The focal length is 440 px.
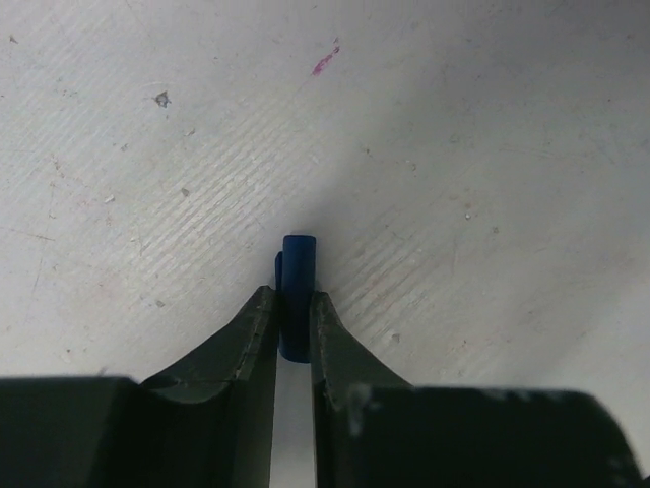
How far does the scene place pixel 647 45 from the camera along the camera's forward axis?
153mm

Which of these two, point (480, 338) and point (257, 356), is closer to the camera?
point (257, 356)

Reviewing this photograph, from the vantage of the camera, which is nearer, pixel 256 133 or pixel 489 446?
pixel 489 446

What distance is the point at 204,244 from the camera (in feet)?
0.491

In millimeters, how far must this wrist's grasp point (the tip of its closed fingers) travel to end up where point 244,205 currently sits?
36

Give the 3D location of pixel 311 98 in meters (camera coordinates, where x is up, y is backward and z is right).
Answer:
(0.049, -0.147, -0.005)

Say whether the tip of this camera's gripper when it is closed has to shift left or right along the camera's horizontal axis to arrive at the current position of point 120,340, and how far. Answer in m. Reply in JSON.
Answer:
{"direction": "left", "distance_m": 0.061}

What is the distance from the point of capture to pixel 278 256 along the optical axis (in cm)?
15.0

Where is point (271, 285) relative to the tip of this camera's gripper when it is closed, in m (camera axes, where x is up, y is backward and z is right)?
(0.004, -0.004, -0.008)

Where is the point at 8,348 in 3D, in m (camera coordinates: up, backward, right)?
(-0.037, -0.148, -0.111)

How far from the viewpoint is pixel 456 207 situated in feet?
0.505

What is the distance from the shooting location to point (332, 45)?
5.76 inches

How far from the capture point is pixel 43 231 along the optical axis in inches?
5.74

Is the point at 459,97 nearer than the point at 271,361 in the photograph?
No

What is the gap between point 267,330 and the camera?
0.103 meters

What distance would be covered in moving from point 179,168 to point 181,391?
98 millimetres

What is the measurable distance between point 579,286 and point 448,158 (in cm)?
6.6

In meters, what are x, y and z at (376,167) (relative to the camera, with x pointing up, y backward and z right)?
(0.026, -0.151, 0.017)

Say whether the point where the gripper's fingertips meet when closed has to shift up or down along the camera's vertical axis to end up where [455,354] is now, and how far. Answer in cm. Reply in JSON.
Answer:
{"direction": "down", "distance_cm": 2.1}

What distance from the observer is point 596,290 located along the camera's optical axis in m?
0.160

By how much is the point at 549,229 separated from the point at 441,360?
0.060m

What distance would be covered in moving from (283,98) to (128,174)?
0.058 meters

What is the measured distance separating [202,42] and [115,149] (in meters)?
0.046

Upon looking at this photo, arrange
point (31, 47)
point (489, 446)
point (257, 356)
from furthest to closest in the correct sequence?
point (31, 47) → point (257, 356) → point (489, 446)

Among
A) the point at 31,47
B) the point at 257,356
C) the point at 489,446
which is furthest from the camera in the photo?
the point at 31,47

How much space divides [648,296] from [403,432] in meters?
0.171

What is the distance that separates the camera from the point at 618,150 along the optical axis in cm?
15.6
